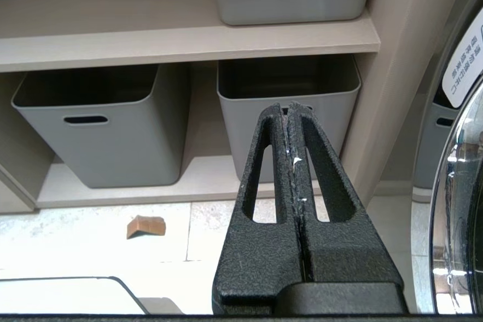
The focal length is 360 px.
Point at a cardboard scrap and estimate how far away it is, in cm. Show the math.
Location: (144, 225)
Edge pixels: (127, 227), (165, 224)
Span in pixels = √((165 - 127)² + (227 - 224)²) = 38 px
Actual span ≈ 8.8 cm
Distance from the camera = focal length · actual span / span in pixels = 360 · 8.8 / 38 = 83.4 cm
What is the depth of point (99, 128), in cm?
66.5
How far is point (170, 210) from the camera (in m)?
0.843
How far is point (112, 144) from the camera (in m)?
0.705
